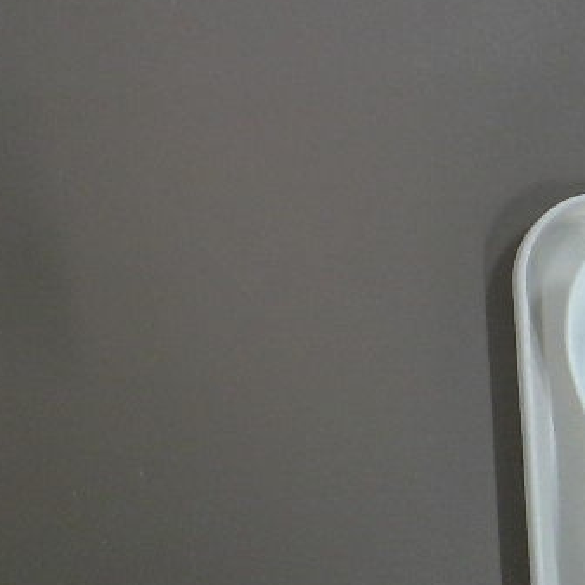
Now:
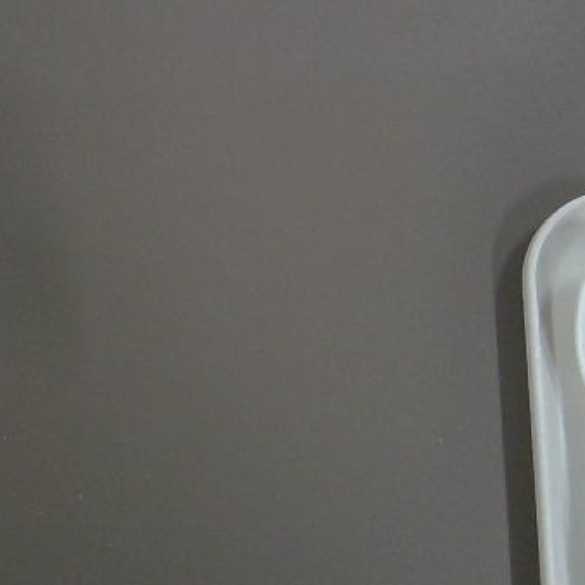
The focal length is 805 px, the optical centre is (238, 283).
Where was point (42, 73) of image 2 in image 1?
[38, 73]
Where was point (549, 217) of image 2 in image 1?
[539, 218]
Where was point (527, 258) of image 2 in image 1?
[517, 259]
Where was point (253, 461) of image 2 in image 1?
[246, 458]
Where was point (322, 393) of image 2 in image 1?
[315, 392]
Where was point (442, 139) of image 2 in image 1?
[434, 140]
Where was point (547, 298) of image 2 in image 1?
[537, 298]
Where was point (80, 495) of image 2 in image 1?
[74, 492]
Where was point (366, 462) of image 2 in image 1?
[357, 460]
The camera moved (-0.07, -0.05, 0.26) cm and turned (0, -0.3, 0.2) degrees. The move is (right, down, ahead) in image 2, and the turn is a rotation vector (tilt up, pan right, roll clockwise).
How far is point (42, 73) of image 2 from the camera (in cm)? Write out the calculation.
In image 1: (38, 73)
Lens distortion: small
With the camera's turn undone = (38, 73) rotated by (0, 0.3, -0.2) degrees = (42, 74)
Disparity in y = 74 − 73 = 1 px, too small to triangulate
Depth ≈ 30.6 cm
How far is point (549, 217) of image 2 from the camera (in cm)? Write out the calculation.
In image 1: (539, 218)
Lens distortion: small
With the camera's turn undone = (539, 218) rotated by (0, 0.3, -0.2) degrees = (544, 217)
Disparity in x = 544 − 549 = -5 px, too small to triangulate
Depth ≈ 32.1 cm
